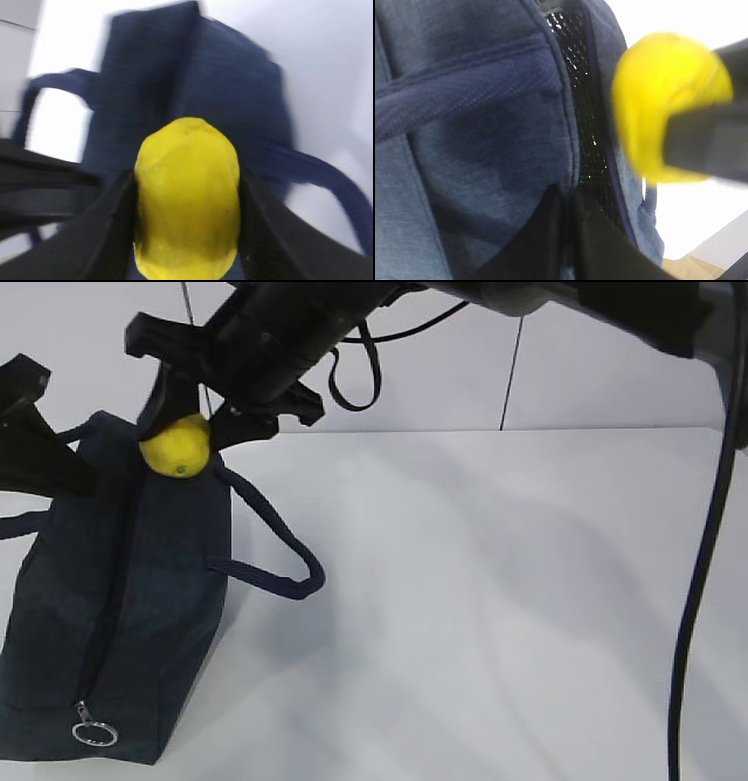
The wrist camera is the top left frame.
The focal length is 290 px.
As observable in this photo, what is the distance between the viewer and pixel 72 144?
0.543 meters

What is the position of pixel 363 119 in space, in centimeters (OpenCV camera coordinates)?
(14.5, -0.8, 23.8)

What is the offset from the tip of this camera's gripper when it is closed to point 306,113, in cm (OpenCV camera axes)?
(10.8, -4.0, 13.9)

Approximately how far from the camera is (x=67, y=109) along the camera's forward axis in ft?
1.828

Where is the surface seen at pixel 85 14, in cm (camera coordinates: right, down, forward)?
(-18.7, -21.0, 52.7)

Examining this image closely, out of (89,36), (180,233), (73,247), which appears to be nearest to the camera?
(73,247)

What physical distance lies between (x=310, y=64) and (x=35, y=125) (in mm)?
583

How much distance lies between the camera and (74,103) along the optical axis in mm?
545

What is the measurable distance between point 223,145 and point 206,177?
1.5cm

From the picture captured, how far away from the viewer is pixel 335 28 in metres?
0.258

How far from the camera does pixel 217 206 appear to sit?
99 mm

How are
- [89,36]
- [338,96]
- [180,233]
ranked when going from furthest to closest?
1. [89,36]
2. [338,96]
3. [180,233]

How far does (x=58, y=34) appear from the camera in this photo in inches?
22.95

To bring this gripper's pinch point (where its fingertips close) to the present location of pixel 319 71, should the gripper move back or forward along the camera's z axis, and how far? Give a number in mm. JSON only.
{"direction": "forward", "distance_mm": 139}

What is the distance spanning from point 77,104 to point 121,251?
0.493 meters

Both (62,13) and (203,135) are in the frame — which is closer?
(203,135)

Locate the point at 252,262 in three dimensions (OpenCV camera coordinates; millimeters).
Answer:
(20, 41, 90)

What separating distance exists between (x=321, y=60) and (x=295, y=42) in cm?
3.3

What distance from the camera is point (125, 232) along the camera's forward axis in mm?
92

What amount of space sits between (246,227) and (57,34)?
0.610 m

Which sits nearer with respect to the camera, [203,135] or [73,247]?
[73,247]

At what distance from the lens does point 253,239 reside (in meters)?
0.088

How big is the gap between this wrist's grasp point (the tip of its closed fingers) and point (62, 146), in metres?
0.509

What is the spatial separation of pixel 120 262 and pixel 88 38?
50.3 centimetres

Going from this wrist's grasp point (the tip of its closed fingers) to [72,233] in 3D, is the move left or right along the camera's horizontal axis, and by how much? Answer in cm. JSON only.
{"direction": "left", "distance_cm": 2.8}

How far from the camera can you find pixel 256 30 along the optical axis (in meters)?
0.309
